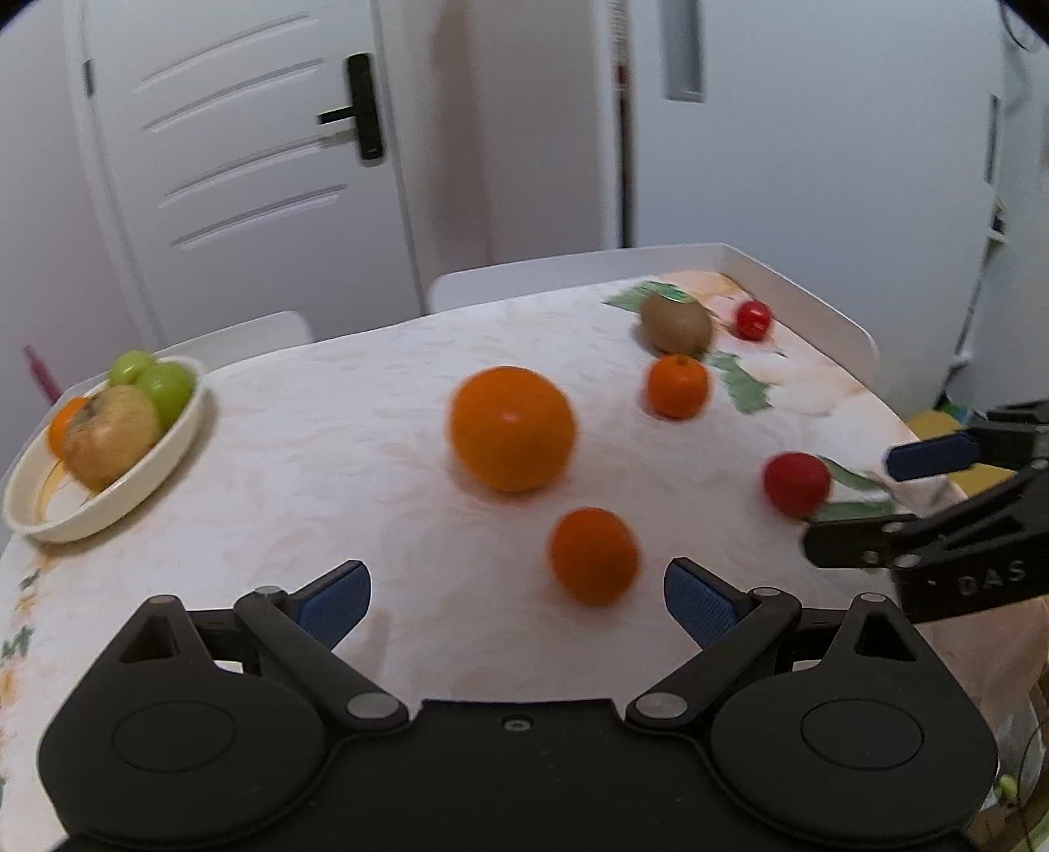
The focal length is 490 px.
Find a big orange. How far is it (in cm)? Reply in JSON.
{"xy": [511, 424], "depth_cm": 20.8}
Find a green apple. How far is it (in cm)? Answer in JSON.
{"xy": [165, 383], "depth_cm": 27.0}
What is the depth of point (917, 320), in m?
0.631
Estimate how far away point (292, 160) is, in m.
0.913
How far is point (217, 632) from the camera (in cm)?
8.2
